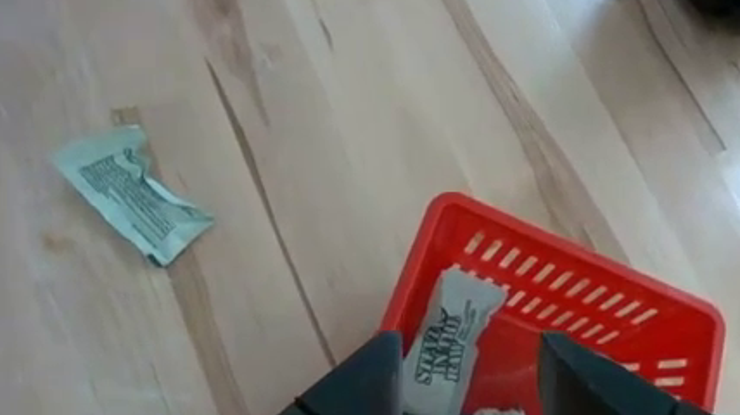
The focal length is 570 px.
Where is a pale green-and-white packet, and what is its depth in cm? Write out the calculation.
Position in the image: (158, 218)
Edges: (90, 139), (187, 245)
Apparent span = sqrt((187 - 90)^2 + (245 - 139)^2) = 144 px
Real span: about 5.7 cm
Depth = focal length * real span / apparent span = 570 * 5.7 / 144 = 22.6 cm
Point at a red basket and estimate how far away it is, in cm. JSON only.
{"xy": [576, 294], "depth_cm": 20.8}
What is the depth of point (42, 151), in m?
0.213
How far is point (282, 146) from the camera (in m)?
0.236
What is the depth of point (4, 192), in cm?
20.6
